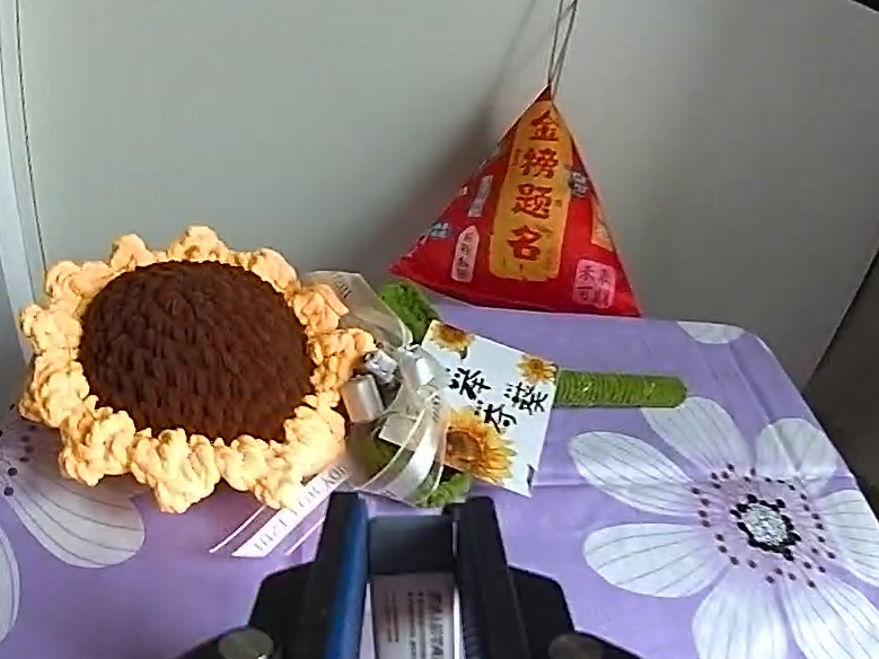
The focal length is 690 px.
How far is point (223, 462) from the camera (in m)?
0.326
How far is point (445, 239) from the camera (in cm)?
60.3
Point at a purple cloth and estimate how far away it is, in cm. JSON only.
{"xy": [708, 534], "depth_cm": 39.0}
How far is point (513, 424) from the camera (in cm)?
40.4
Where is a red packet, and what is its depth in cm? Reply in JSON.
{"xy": [519, 238], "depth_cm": 57.9}
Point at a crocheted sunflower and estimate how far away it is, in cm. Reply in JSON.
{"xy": [187, 366], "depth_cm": 33.8}
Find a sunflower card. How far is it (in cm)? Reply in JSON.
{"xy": [501, 392], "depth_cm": 42.2}
